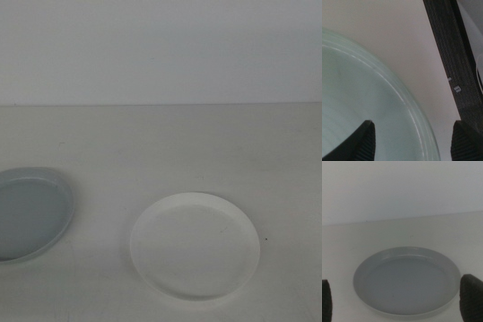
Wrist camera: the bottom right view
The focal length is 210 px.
Prompt: Along the approach direction, how far must the gripper still advance to reach the grey-blue bowl seen at 407,280? [meters]
Response: 0.229

Prompt: Is the tool tip left of the grey-blue bowl seen at 407,280?
Response: yes

